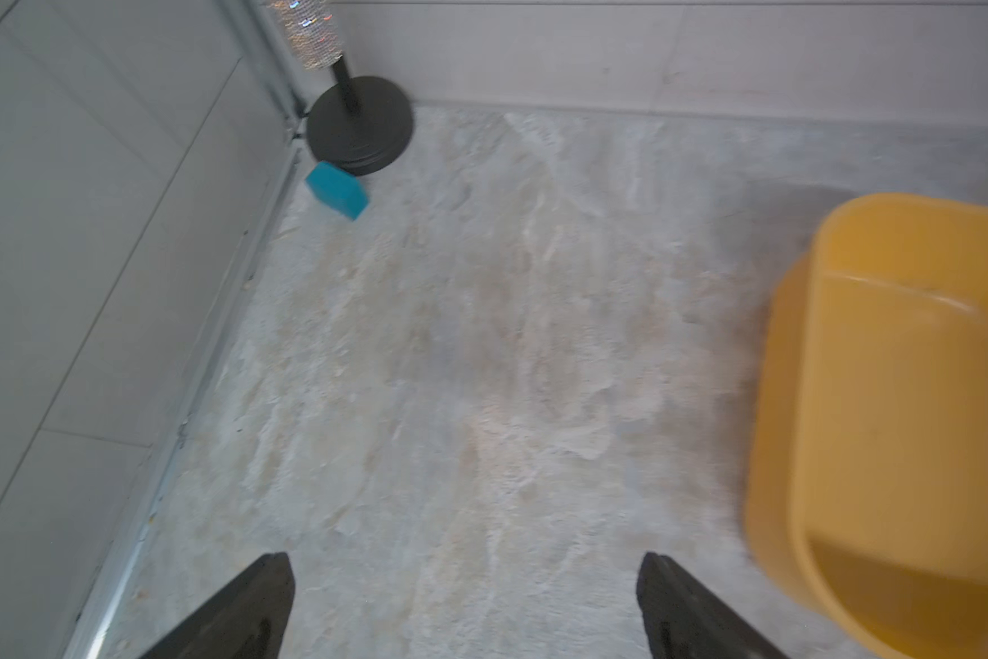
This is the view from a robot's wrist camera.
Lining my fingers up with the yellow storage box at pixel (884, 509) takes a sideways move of 25.5 centimetres to the right.
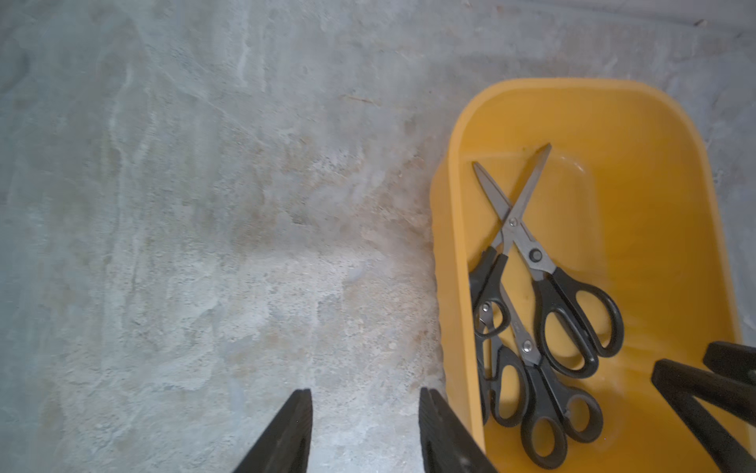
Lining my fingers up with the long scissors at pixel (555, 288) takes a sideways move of 14.3 centimetres to the right.
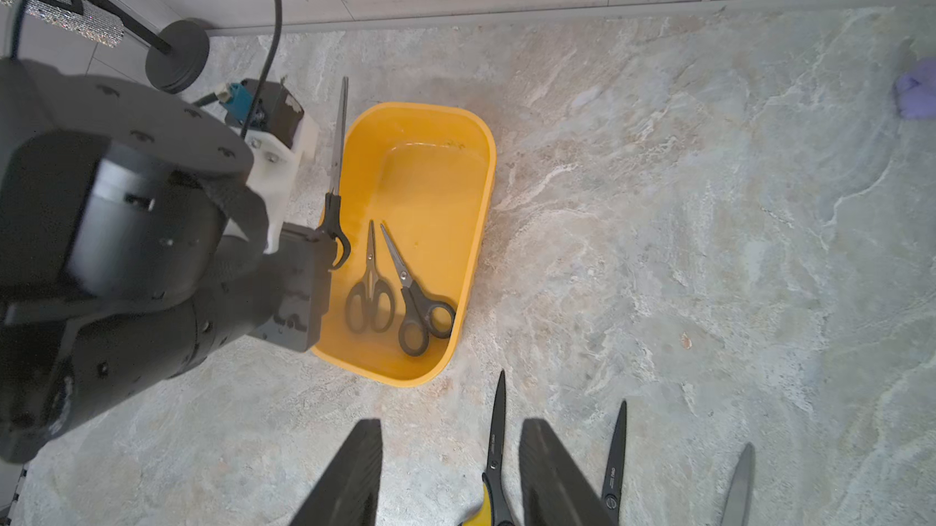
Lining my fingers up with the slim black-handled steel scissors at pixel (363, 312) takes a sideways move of 9.9 centimetres to the left.
